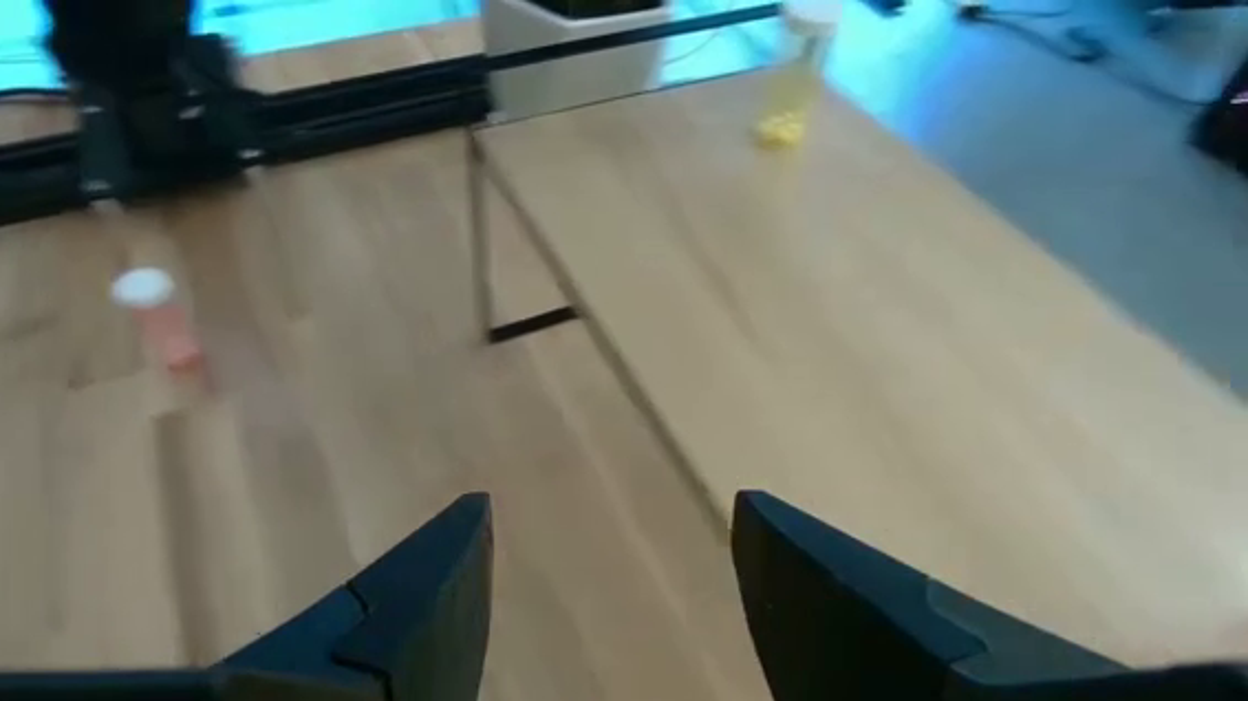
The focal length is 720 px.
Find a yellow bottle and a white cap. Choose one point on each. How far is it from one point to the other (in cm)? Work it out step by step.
Yellow bottle: at (794, 102), depth ≈ 37.1 cm
White cap: at (142, 287), depth ≈ 39.7 cm
Gap in the image plane ≈ 36.8 cm
Depth gap = 39.7 - 37.1 = 2.6 cm
Total distance = √(gap in the image plane² + depth gap²) = √(36.8² + 2.6²) = 36.9 cm
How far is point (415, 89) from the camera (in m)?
0.613
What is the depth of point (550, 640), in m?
0.344
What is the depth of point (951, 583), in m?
0.213
